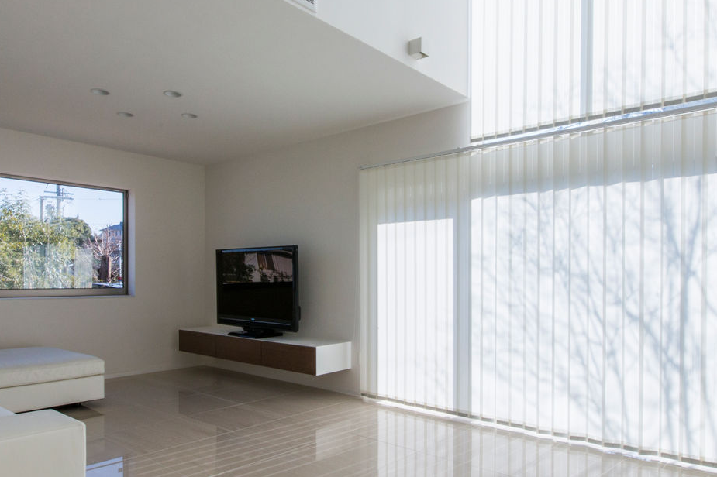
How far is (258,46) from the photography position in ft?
11.5

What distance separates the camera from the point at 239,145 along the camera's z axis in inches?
244

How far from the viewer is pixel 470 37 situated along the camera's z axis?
15.1 feet

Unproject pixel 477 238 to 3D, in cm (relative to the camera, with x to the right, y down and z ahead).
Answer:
(92, -1, 464)

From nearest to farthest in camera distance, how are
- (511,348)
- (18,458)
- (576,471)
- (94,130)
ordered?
(18,458) → (576,471) → (511,348) → (94,130)

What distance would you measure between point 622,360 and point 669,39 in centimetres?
203

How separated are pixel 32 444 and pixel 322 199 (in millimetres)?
3777

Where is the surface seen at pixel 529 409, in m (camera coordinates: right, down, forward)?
(1.20, 1.20, 4.34)

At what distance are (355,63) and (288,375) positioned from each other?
11.9 feet

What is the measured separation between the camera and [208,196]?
723 cm

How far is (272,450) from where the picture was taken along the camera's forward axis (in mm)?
3937

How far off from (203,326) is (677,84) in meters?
5.51

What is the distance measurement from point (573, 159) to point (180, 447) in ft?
10.8

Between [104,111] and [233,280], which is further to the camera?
[233,280]

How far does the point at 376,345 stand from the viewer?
541 centimetres

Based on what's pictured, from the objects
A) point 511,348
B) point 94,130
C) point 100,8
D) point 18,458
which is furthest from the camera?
point 94,130

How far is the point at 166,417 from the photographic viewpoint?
4676 millimetres

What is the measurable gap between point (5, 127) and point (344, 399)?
4.09m

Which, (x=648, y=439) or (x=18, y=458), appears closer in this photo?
(x=18, y=458)

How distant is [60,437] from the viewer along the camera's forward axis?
256cm

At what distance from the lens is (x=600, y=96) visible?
399 cm

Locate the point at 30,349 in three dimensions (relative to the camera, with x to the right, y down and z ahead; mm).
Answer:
(-2984, 1004, 5247)
